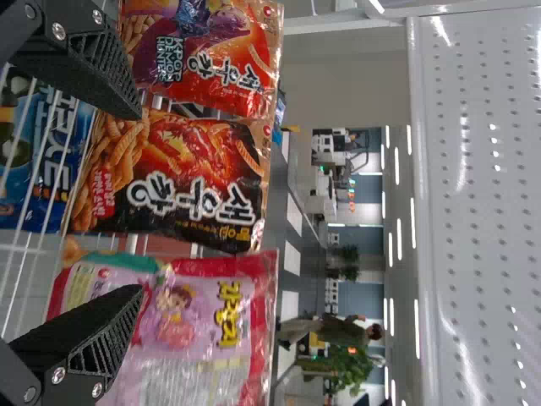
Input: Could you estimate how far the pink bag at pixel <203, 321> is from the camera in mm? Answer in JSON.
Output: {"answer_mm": 315}
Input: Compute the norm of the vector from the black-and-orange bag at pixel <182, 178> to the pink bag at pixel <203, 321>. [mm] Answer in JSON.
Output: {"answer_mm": 147}
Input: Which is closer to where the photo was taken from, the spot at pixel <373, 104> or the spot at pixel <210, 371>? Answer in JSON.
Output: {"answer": "spot at pixel <210, 371>"}
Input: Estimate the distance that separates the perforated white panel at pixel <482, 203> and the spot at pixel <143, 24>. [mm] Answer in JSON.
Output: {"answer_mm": 421}
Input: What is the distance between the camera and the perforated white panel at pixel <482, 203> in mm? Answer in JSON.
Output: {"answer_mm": 347}
